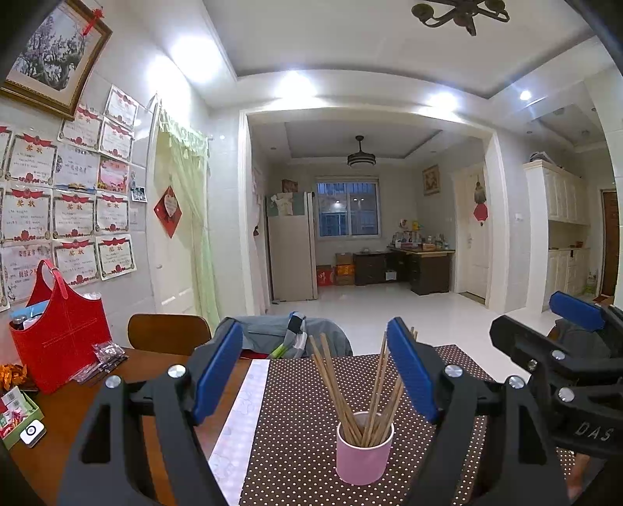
Distance, the point at <250, 374> to the point at <350, 301>? Answer in m. Tell me briefly. Answer: The point at <250, 374> and the point at <350, 301> sit about 2.81 metres from each other.
Can you tell how far the point at <451, 171> is from the camera? Answer in m. Tell me briefly. Answer: The distance between the lens and the point at <451, 171> is 3.24 metres.
From this vantage point, how far off is the point at <165, 215>? Answer in m. Tell me briefly. Answer: The distance between the lens and the point at <165, 215> is 1.36 metres.
